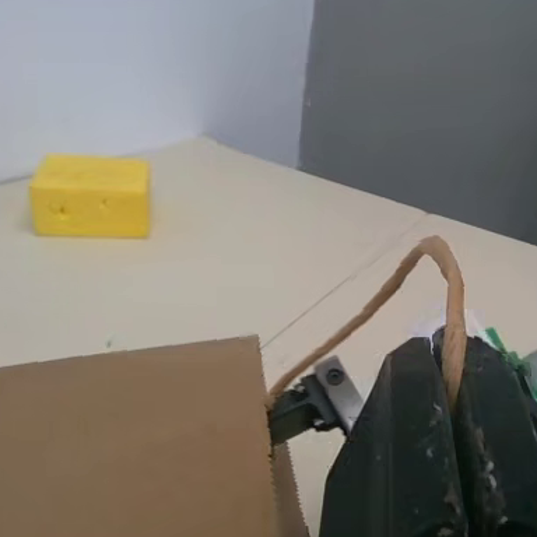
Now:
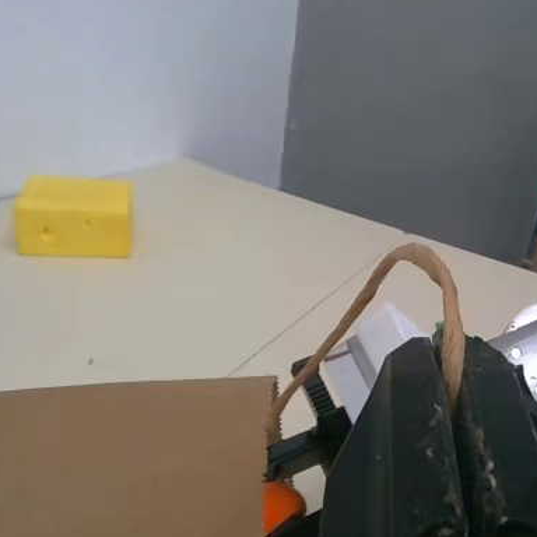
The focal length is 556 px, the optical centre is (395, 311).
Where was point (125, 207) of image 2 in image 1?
[143, 186]
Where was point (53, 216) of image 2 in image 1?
[69, 195]
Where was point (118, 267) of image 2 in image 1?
[135, 248]
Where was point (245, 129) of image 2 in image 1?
[262, 107]
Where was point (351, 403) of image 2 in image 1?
hidden
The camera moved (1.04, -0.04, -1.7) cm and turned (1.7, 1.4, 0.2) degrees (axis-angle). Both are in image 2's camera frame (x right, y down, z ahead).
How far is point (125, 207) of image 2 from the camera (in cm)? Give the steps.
Match in image 1: (143, 186)
Lens distortion: small
Corrected for the turn = (143, 186) rotated by (-1.7, -1.4, -0.2) degrees = (128, 203)
Shift in y = 203 - 207 = -4 px, too small to triangulate
Estimated depth ≈ 51.8 cm
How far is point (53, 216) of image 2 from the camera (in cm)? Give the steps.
Match in image 1: (69, 195)
Lens distortion: small
Corrected for the turn = (69, 195) rotated by (-1.7, -1.4, -0.2) degrees = (52, 212)
Shift in y = 212 - 216 = -4 px, too small to triangulate
Estimated depth ≈ 49.1 cm
